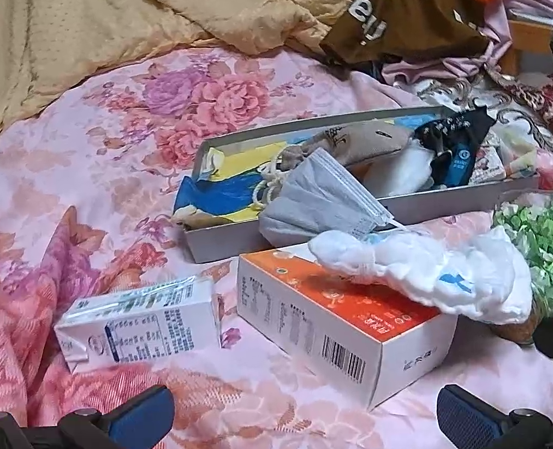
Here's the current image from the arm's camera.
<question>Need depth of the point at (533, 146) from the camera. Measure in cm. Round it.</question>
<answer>36</answer>
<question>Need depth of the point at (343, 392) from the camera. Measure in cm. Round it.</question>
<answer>20</answer>
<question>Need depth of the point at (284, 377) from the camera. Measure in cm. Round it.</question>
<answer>21</answer>
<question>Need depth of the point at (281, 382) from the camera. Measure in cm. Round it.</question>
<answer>21</answer>
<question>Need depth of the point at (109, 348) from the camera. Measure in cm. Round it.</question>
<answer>25</answer>
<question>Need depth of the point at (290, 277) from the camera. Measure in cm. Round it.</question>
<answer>25</answer>
